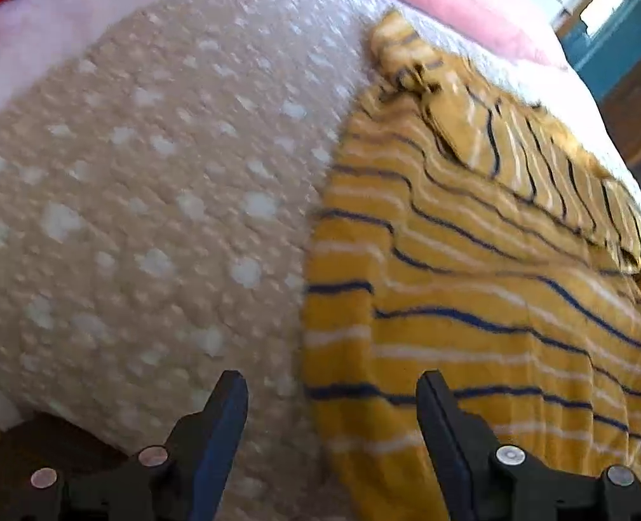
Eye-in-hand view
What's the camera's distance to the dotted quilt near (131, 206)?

15.3 centimetres

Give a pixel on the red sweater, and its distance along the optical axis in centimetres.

red sweater not visible

